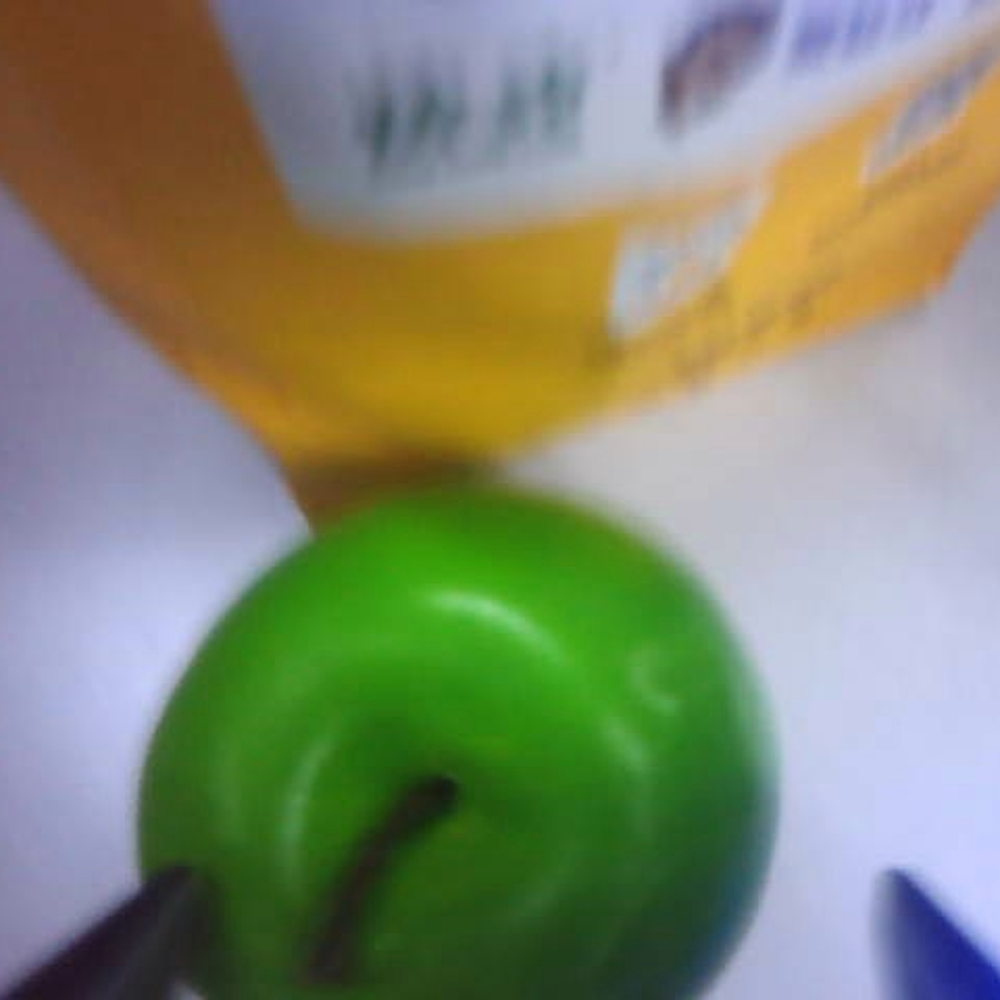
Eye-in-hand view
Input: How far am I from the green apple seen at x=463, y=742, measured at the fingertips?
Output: About 16 millimeters.
